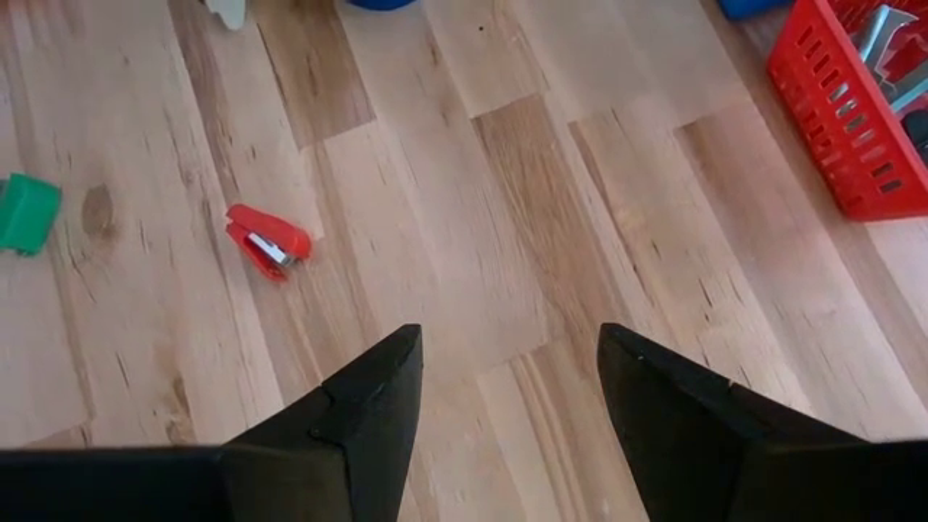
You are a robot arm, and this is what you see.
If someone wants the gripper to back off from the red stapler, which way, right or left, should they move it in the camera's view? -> right
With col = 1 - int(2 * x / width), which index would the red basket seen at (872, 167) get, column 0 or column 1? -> column 0
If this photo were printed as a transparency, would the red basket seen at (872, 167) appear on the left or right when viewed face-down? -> left
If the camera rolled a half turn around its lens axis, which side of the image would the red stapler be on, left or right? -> right
